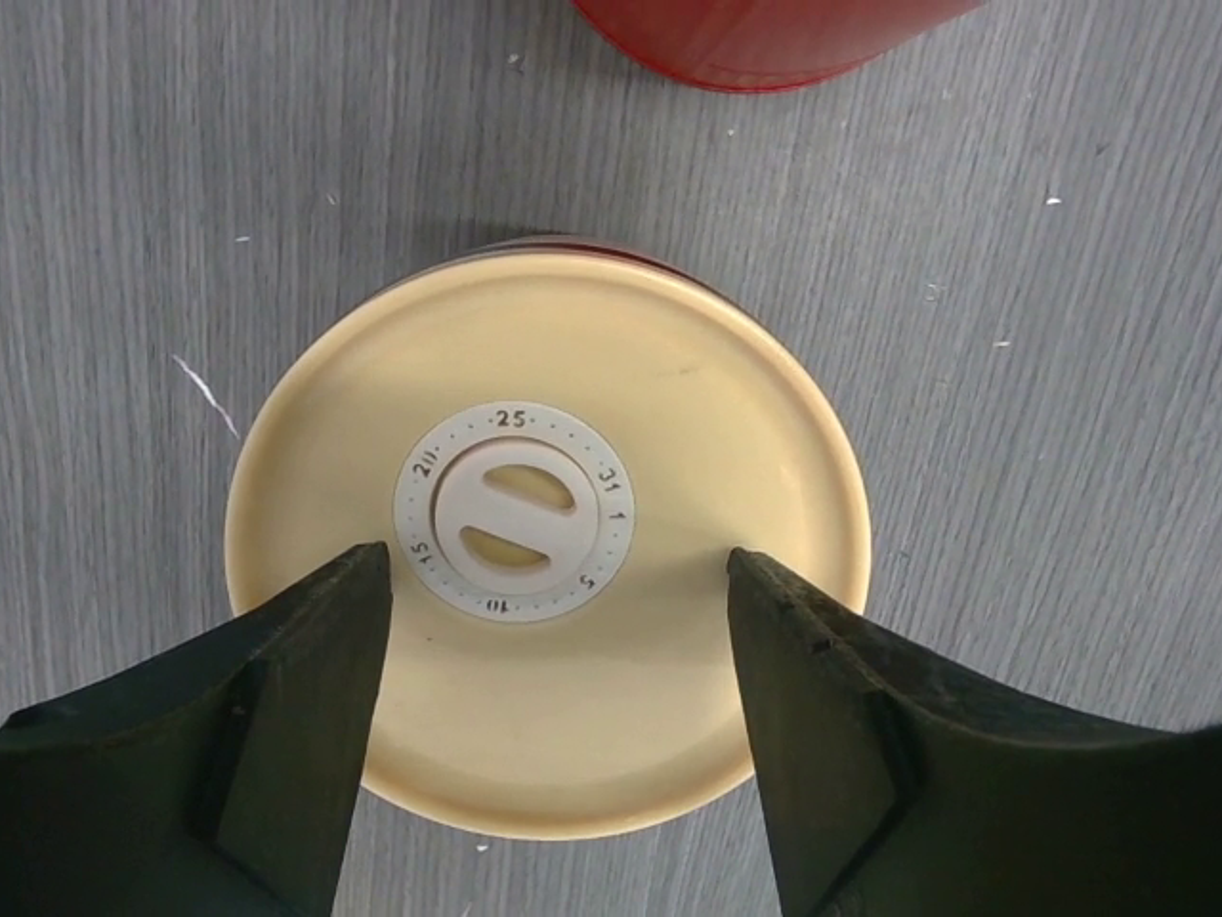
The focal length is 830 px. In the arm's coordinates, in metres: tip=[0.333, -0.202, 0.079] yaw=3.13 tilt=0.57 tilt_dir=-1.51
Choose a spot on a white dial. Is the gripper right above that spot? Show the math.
White dial: pixel (518, 520)
Going straight down, the gripper lands at: (556, 562)
Error right in the image ≈ -0.006 m
Error up in the image ≈ 0.008 m
Image right, in the arm's axes = (cos(yaw), sin(yaw)) = (cos(3.13), sin(3.13)) = (-1.000, 0.012)
Image up, in the arm's axes = (-sin(yaw), cos(yaw)) = (-0.012, -1.000)
Move = error right * image right + error up * image up = -0.006 * (-1.000, 0.012) + 0.008 * (-0.012, -1.000) = (0.006, -0.008) m
New position = tip + move = (0.333, -0.202) + (0.006, -0.008) = (0.339, -0.210) m
Length of the move = sqrt(0.006^2 + (-0.008)^2) = 0.010 m
Lined up (within 0.02 m)? 0.010 < 0.02, so yes
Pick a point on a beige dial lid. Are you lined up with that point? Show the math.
Beige dial lid: pixel (556, 734)
Going straight down, the gripper lands at: (556, 562)
Error right in the image ≈ 0.000 m
Error up in the image ≈ -0.037 m
Image right, in the arm's axes = (cos(yaw), sin(yaw)) = (cos(3.13), sin(3.13)) = (-1.000, 0.012)
Image up, in the arm's axes = (-sin(yaw), cos(yaw)) = (-0.012, -1.000)
Move = error right * image right + error up * image up = 0.000 * (-1.000, 0.012) + (-0.037) * (-0.012, -1.000) = (0.000, 0.037) m
New position = tip + move = (0.333, -0.202) + (0.000, 0.037) = (0.333, -0.165) m
Length of the move = sqrt(0.000^2 + 0.037^2) = 0.037 m
Lined up (within 0.02 m)? 0.037 >= 0.02, so no
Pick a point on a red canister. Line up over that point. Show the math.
Red canister: pixel (736, 46)
Going straight down, the gripper lands at: (556, 562)
Error right in the image ≈ 0.031 m
Error up in the image ≈ 0.088 m
Image right, in the arm's axes = (cos(yaw), sin(yaw)) = (cos(3.13), sin(3.13)) = (-1.000, 0.012)
Image up, in the arm's axes = (-sin(yaw), cos(yaw)) = (-0.012, -1.000)
Move = error right * image right + error up * image up = 0.031 * (-1.000, 0.012) + 0.088 * (-0.012, -1.000) = (-0.032, -0.088) m
New position = tip + move = (0.333, -0.202) + (-0.032, -0.088) = (0.301, -0.290) m
Length of the move = sqrt((-0.032)^2 + (-0.088)^2) = 0.094 m
Already lined up (within 0.02 m)? 0.094 >= 0.02, so no
